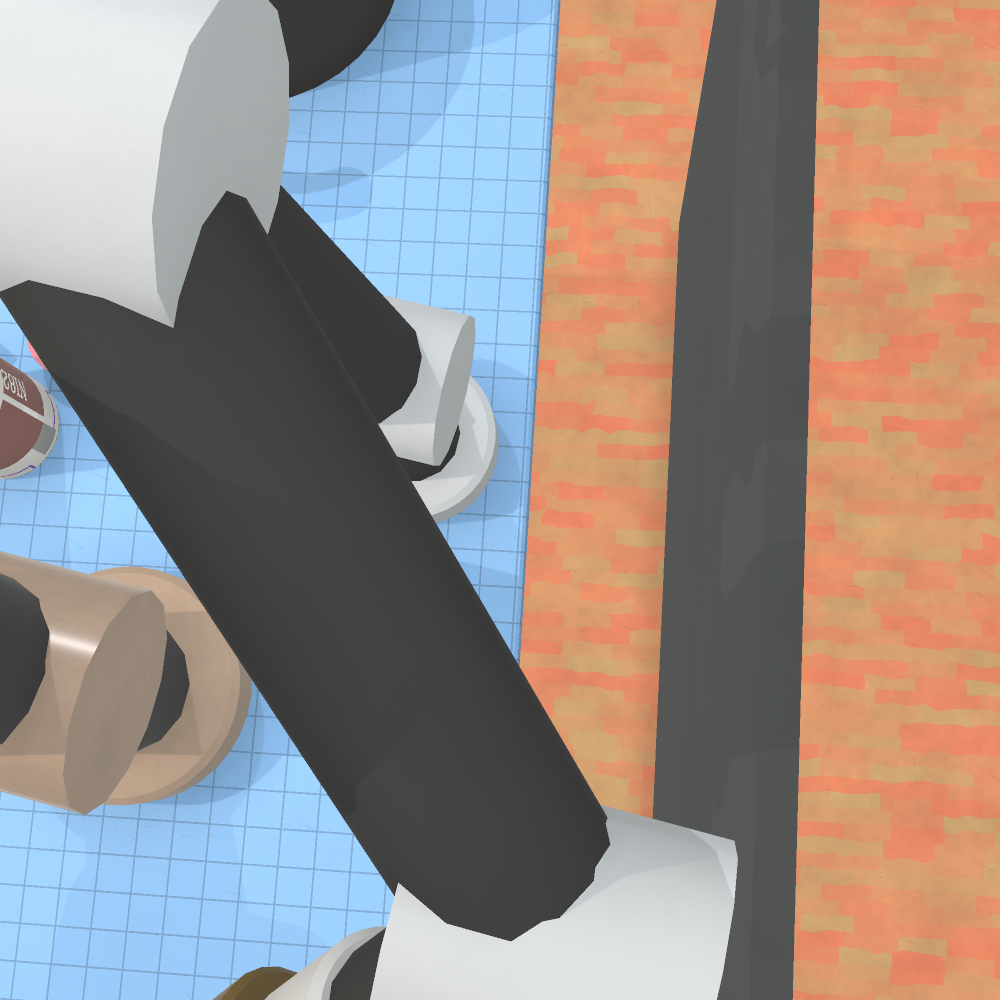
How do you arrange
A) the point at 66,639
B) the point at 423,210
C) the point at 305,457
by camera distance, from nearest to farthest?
the point at 305,457
the point at 66,639
the point at 423,210

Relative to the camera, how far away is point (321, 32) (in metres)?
0.805

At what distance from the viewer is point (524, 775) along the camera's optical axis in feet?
1.051

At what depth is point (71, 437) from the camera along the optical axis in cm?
82.9

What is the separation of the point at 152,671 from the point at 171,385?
390mm

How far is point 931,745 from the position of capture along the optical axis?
1666 mm

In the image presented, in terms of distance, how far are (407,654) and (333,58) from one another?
0.622 metres

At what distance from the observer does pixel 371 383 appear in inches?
21.21

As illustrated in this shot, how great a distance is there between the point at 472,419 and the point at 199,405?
0.500 m

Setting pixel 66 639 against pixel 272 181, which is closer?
pixel 272 181

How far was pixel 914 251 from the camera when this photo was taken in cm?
177.5

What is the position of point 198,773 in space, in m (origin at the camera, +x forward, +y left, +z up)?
(0.758, 0.168, -0.153)

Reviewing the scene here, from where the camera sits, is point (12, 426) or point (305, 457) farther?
point (12, 426)

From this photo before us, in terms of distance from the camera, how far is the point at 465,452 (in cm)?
77.5

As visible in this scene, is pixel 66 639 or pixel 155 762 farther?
pixel 155 762

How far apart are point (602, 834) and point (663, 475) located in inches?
56.04

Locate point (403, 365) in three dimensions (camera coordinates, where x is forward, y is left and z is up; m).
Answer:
(0.572, 0.041, 0.057)

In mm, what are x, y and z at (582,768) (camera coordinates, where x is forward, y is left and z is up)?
(1689, -103, -334)

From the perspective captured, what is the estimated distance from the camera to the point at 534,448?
1.763m

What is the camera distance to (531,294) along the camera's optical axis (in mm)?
825

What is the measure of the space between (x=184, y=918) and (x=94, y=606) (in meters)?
0.273

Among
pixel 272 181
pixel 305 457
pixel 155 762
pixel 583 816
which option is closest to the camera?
pixel 305 457

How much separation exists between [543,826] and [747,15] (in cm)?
73.9
